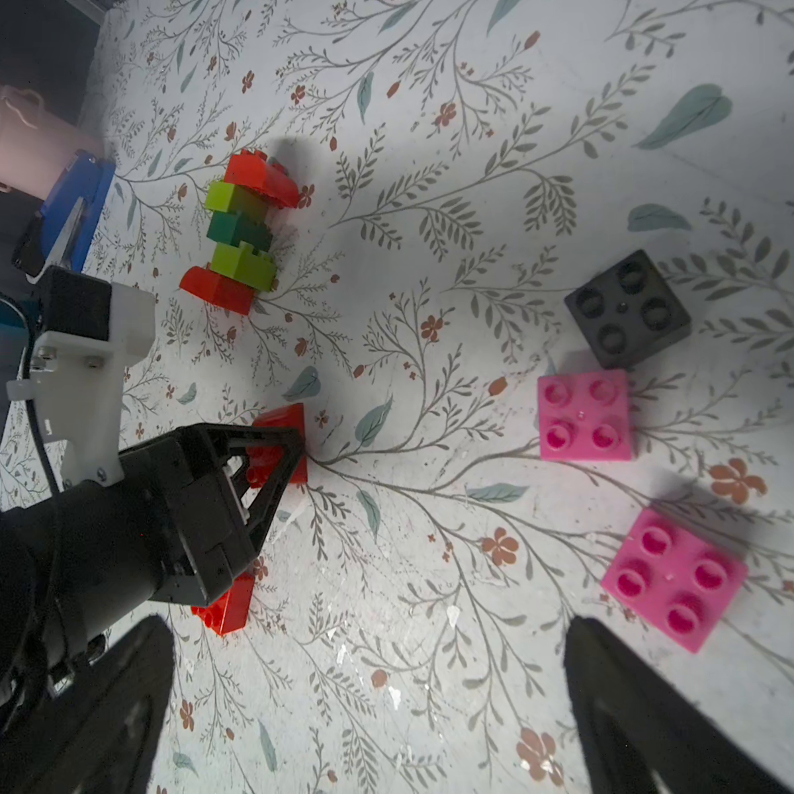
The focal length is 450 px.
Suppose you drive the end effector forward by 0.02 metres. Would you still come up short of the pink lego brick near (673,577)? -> yes
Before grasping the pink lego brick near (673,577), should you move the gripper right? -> yes
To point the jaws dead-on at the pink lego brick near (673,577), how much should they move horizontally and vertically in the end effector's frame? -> right 0.099 metres; down 0.031 metres
